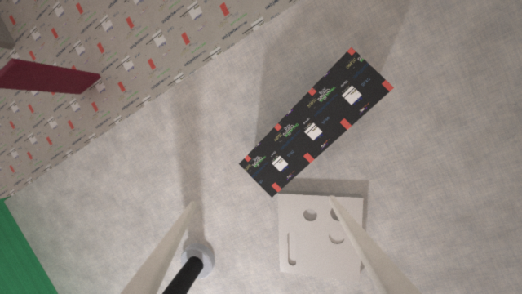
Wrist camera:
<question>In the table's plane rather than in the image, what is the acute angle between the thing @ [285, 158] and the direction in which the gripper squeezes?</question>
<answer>44 degrees</answer>
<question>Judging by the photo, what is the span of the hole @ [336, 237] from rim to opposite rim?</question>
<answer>0.031 m</answer>
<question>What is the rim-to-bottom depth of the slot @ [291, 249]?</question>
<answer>0.007 m</answer>
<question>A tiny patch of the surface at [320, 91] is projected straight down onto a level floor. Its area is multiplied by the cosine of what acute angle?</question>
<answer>0 degrees</answer>
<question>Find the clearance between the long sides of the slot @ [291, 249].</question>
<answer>0.018 m</answer>
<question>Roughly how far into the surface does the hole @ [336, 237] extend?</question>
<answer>0.004 m</answer>
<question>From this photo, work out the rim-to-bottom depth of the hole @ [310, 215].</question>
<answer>0.009 m</answer>
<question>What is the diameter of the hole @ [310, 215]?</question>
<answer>0.028 m</answer>
